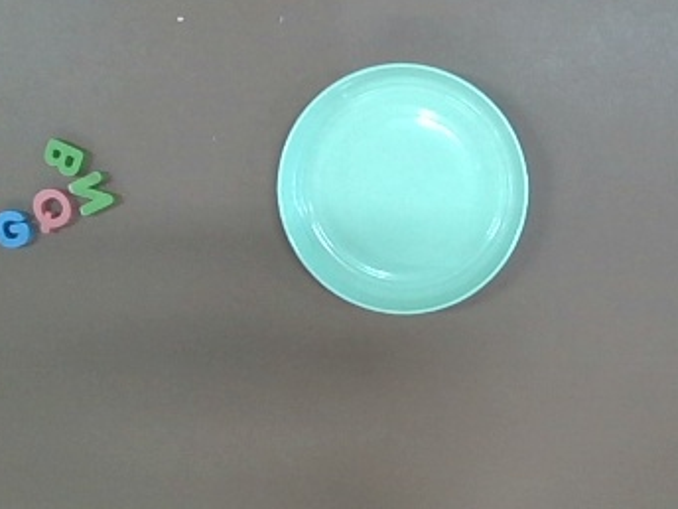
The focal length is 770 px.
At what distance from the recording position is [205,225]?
2.174 ft

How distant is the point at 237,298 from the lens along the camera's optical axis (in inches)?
26.34

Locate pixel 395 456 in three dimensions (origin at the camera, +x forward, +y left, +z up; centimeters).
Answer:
(66.9, -5.0, -17.8)

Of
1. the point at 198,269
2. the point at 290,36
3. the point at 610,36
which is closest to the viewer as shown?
the point at 610,36

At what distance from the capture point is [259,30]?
2.052ft

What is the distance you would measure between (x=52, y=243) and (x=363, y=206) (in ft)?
0.889

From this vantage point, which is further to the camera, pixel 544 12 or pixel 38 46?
pixel 38 46

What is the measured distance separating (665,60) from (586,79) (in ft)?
0.208

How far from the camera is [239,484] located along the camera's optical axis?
27.55 inches

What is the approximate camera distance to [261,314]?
66.8cm

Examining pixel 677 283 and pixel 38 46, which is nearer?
pixel 677 283

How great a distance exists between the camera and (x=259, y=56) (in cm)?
62.9

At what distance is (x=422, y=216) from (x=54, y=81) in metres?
0.322

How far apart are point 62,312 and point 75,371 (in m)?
0.054

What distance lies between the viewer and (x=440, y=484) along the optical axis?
2.187 feet

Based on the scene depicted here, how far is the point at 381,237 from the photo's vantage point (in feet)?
2.077

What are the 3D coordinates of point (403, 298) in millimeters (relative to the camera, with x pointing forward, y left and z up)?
(626, -53, -36)

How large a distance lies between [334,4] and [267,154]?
13.2 centimetres

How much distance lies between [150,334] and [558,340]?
0.351 m

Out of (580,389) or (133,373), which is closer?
(580,389)

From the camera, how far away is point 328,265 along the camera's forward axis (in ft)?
2.081

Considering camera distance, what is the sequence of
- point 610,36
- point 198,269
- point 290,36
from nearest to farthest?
point 610,36
point 290,36
point 198,269

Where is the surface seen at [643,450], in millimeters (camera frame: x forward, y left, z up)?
(628, -262, -170)
